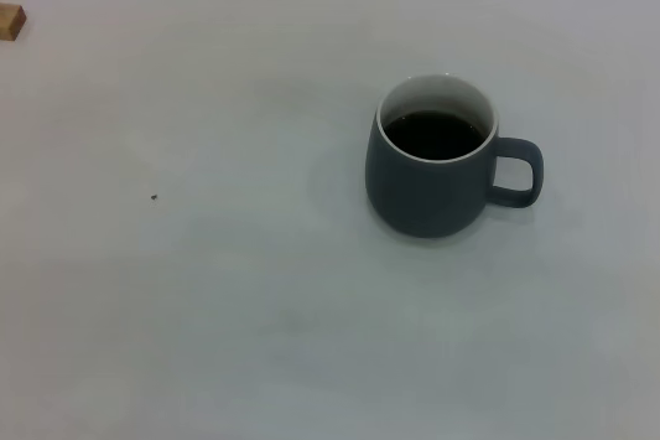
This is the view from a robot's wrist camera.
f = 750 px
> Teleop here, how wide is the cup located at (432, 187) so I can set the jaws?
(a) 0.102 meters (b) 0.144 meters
(a) 0.102 meters
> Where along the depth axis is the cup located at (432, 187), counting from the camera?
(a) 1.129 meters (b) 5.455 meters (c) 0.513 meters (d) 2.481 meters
(c) 0.513 meters
